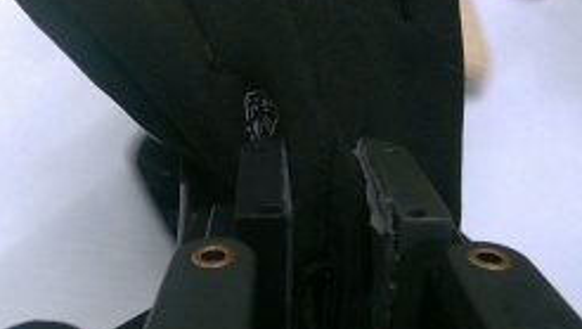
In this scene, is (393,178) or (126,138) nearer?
(393,178)

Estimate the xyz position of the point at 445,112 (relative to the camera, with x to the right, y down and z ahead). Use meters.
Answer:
(0.038, -0.013, 0.129)

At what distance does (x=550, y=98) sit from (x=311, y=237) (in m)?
0.192

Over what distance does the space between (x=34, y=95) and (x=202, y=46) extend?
130 mm

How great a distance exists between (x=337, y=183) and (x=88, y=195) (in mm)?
118

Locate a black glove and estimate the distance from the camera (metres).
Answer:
(308, 31), 0.116 metres

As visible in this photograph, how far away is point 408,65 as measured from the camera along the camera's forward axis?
125 millimetres

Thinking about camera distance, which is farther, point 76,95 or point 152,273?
point 76,95

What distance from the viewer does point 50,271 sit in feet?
0.568

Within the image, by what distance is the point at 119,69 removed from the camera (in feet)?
0.340

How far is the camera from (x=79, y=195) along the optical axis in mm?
189

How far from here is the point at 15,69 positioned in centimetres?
21.2

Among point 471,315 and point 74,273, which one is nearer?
point 471,315

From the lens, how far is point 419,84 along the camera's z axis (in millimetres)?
126

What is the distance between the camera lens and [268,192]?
85 millimetres

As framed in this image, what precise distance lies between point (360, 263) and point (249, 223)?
3.2cm

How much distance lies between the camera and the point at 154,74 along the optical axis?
0.340 feet

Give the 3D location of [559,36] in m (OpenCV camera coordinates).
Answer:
(0.139, -0.066, 0.269)
